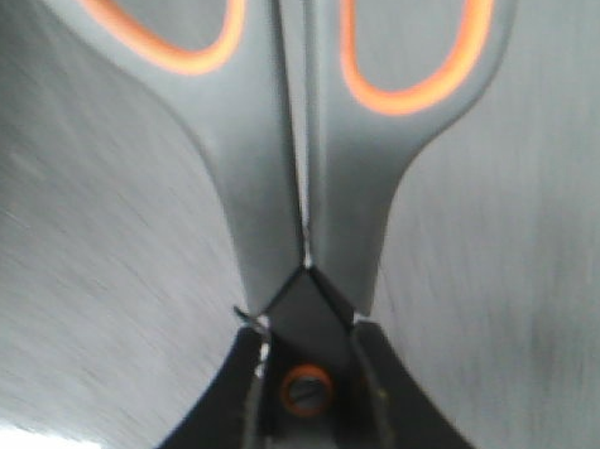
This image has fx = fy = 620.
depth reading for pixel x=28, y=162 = 13 inches.
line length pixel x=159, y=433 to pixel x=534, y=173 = 10 inches.
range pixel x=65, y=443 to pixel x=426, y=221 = 8 inches.
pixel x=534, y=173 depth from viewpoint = 14 inches.
